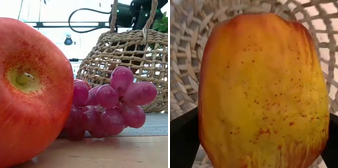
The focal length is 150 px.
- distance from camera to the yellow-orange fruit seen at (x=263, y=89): 7 centimetres
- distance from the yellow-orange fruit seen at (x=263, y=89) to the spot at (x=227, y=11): 17 centimetres
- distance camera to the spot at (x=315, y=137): 7 centimetres
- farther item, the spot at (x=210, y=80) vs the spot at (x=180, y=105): the spot at (x=180, y=105)
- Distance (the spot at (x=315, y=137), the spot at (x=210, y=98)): 5 centimetres
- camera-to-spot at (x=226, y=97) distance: 7 centimetres
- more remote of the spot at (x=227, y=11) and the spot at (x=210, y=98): the spot at (x=227, y=11)
